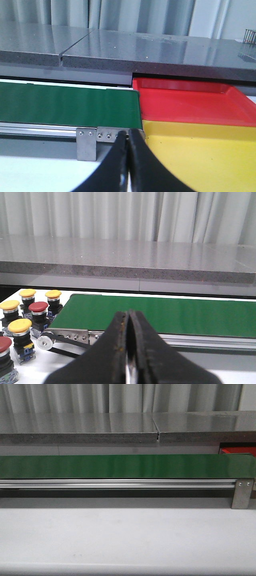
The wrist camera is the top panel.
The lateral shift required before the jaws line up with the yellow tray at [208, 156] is 15.0 cm to the right.
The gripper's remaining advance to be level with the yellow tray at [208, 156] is 21.3 cm.
